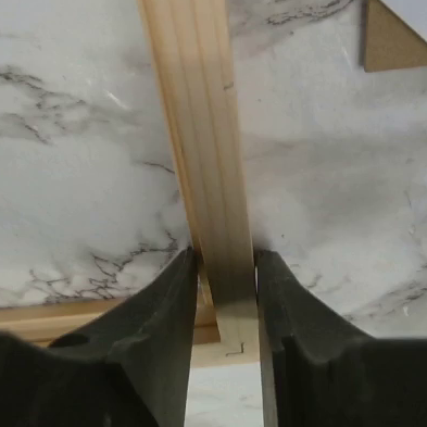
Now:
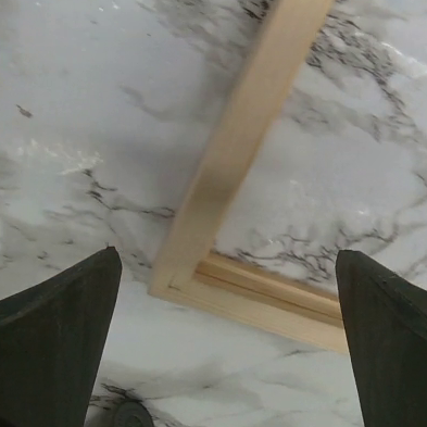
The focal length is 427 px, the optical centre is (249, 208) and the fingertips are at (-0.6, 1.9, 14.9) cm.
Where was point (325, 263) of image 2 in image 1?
[109, 293]
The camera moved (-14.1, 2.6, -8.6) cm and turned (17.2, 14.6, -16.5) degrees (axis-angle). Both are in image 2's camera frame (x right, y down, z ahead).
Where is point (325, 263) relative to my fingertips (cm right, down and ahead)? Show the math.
In image 1: (109, 293)
Lens distortion: small
Corrected for the turn = (109, 293) rotated by (-17.2, -14.6, 16.5) degrees = (-95, 387)
Shift in x = -95 - 325 = -420 px
Pixels from centre = -95 - 249 = -344 px
Depth = (focal length × move right - pixels from centre × move ahead) / shift = (427 × (-14.1) - (-344) × (-8.6)) / (-420) = (-6020.7 - 2958.4) / (-420) = -8979.1 / (-420) = 21.4 cm
Right of the camera = (x - centre x) × depth / focal length = (325 - 249) × 21.4 / 427 = 3.8 cm
Down from the camera = (y - centre y) × depth / focal length = (263 - 208) × 21.4 / 427 = 2.8 cm
From the fingertips = (right, down, depth) - fingertips = (3.8, 2.8, 21.4) - (-0.6, 1.9, 14.9) = (4.4, 0.9, 6.5) cm
Would closing now pinch that exact spot? no
